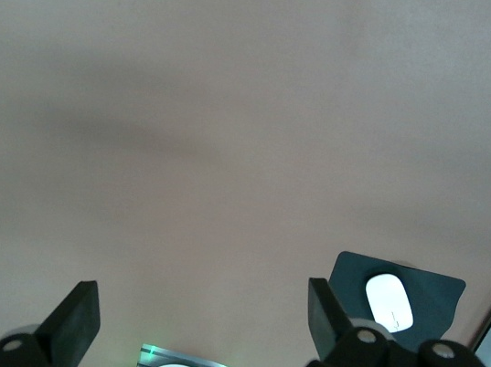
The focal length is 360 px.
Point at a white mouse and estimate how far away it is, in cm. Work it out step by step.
Pixel: (384, 288)
Edges: (371, 308), (407, 297)
Apparent size = sqrt((407 - 371)**2 + (308 - 297)**2) = 38 px
True size ~ 5.7 cm
Distance from the camera = focal length * true size / apparent size = 360 * 5.7 / 38 = 54.0 cm
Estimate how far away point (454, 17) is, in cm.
43.8
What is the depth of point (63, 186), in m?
0.56
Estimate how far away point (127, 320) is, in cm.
62.5
